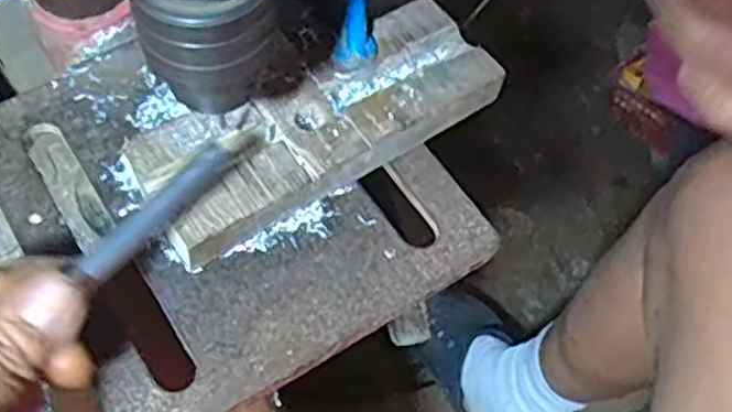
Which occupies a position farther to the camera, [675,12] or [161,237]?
[161,237]

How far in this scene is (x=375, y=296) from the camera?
0.995ft

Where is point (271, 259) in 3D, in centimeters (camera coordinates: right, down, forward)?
(-3.6, 2.0, 30.4)

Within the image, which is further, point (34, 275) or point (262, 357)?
point (262, 357)

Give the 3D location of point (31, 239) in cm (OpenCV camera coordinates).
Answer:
(-12.6, 1.3, 29.7)

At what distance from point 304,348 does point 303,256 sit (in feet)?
0.120

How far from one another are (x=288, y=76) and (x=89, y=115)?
0.084 m

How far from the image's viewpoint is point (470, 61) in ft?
1.114

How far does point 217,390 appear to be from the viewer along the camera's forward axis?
27.8 cm

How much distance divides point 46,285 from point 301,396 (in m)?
0.634

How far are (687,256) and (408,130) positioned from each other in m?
0.262

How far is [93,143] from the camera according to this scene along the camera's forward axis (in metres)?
0.320

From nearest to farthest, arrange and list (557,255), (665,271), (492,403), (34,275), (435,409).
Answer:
(34,275), (665,271), (492,403), (435,409), (557,255)

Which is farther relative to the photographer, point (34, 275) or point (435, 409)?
point (435, 409)

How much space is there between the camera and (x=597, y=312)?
0.639 meters

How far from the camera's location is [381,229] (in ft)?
1.038

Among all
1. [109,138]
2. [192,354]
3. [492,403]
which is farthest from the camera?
[492,403]

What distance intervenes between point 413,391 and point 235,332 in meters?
0.662

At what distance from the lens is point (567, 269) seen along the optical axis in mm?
1141

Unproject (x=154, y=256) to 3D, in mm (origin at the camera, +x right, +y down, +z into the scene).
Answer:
(-80, 19, 301)

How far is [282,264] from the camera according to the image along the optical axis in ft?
0.997

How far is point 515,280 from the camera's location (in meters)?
1.118

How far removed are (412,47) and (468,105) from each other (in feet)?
0.115
